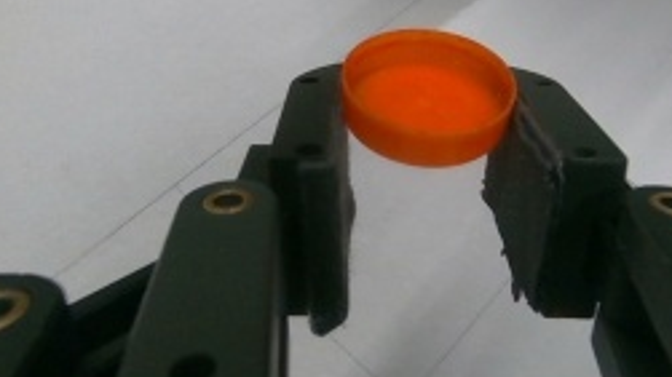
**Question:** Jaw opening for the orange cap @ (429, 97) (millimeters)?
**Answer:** 32 mm

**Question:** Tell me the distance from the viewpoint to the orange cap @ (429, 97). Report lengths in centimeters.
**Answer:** 11.2 cm

